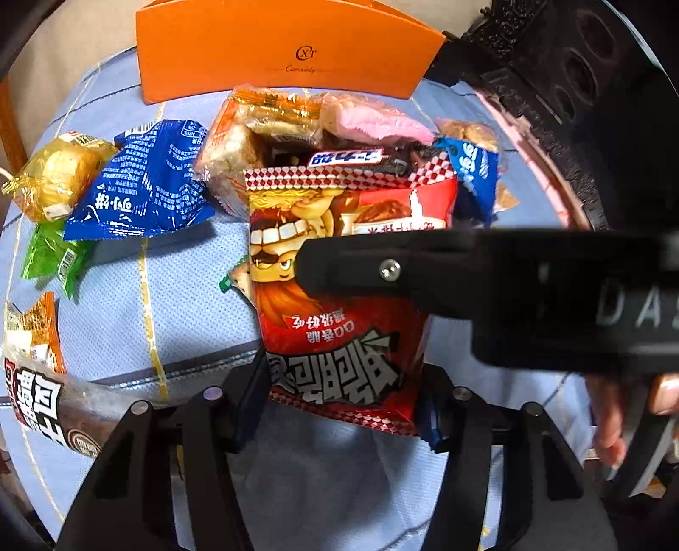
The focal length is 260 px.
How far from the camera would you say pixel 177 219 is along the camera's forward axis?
11.9 centimetres

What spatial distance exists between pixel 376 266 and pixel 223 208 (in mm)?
133

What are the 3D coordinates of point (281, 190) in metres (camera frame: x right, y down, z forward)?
(-0.022, -0.036, 0.100)

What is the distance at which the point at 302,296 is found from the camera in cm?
9.7

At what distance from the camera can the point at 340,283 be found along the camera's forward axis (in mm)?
70

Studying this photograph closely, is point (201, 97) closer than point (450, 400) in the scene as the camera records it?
No

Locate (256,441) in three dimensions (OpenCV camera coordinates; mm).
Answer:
(-42, 86, 114)

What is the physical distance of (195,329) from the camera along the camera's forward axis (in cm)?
12.6

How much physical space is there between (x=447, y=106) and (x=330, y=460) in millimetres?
455

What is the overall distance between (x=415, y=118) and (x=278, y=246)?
278 mm

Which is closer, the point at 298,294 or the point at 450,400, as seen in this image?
the point at 450,400

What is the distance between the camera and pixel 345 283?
68mm

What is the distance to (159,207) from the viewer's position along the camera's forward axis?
0.369 feet

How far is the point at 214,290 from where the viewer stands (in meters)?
0.136

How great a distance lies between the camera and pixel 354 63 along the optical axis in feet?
0.701

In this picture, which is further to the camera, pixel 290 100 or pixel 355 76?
pixel 355 76

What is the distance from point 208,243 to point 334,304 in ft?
0.318
